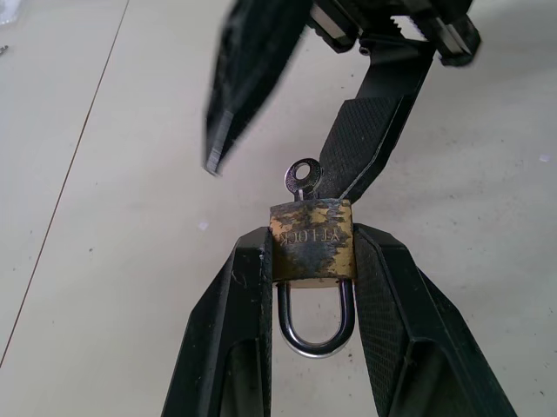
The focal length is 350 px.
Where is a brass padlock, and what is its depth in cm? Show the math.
Location: (312, 239)
Edges: (307, 159), (319, 357)
Size in the image = sqrt((319 - 307)^2 + (357 - 159)^2) = 198 px
Actual size ≈ 5.6 cm
Distance = focal length * actual size / size in the image = 350 * 5.6 / 198 = 9.9 cm
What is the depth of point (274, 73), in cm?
8.0
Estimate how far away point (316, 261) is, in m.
0.088
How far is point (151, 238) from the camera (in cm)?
19.1
